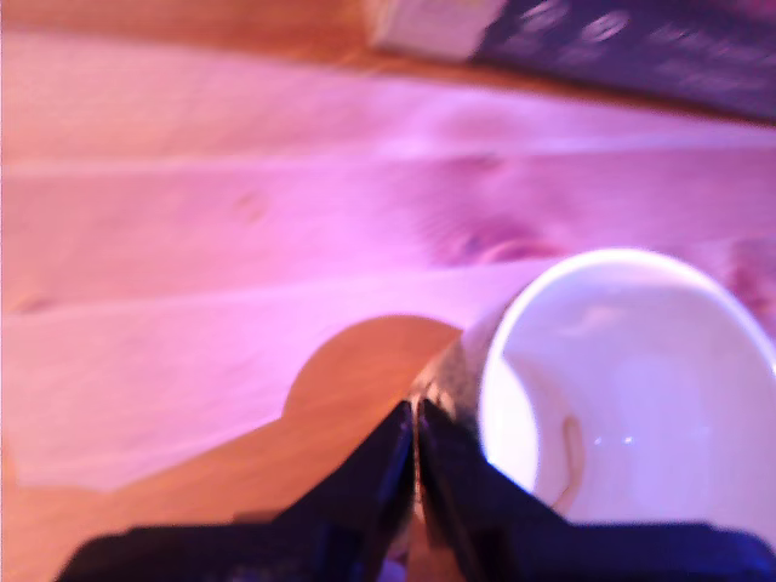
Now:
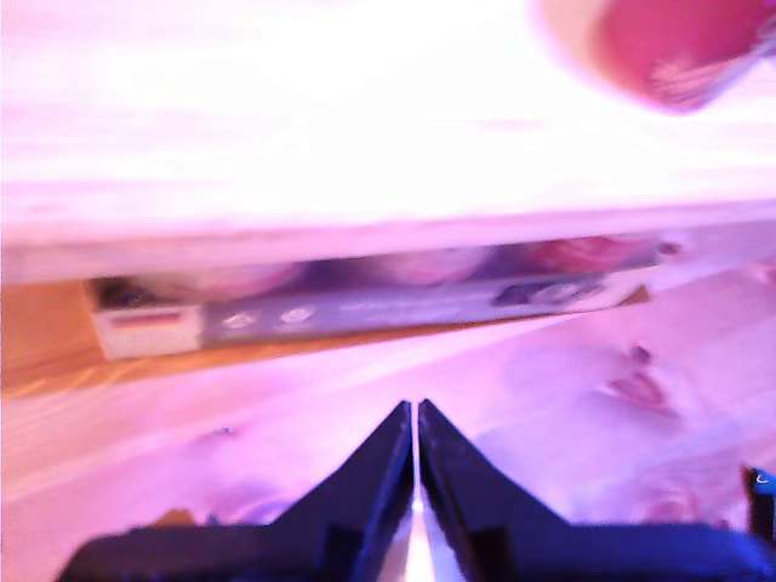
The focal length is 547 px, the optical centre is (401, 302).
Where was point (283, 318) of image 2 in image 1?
[583, 29]
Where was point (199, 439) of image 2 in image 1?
[459, 158]
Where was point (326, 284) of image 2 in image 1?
out of view
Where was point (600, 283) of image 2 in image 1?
out of view
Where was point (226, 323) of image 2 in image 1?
[524, 16]
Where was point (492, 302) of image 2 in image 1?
out of view
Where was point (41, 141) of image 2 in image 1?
out of view
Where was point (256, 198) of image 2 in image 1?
out of view
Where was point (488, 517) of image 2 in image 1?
on the gripper
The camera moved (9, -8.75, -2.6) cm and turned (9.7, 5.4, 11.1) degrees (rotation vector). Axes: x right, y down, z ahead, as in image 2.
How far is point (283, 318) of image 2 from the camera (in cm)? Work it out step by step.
In image 1: (583, 29)
Lens distortion: small
With the camera's turn undone = (583, 29) rotated by (-9.7, -5.4, -11.1) degrees = (475, 119)
Disparity in y = 119 - 318 = -199 px
Pixels from centre = 119 - 302 = -183 px
Depth = (focal length * move down - pixels from centre * move ahead) / disparity = (547 * (-8.75) - (-183) * (-2.6)) / (-199) = (-4786.25 - 475.8) / (-199) = -5262.05 / (-199) = 26.4 cm
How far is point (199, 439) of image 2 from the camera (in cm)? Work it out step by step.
In image 1: (459, 158)
Lens distortion: small
With the camera's turn undone = (459, 158) rotated by (-9.7, -5.4, -11.1) degrees = (387, 250)
Disparity in y = 250 - 439 = -189 px
Pixels from centre = 250 - 302 = -52 px
Depth = (focal length * move down - pixels from centre * move ahead) / disparity = (547 * (-8.75) - (-52) * (-2.6)) / (-189) = (-4786.25 - 135.2) / (-189) = -4921.45 / (-189) = 26.0 cm
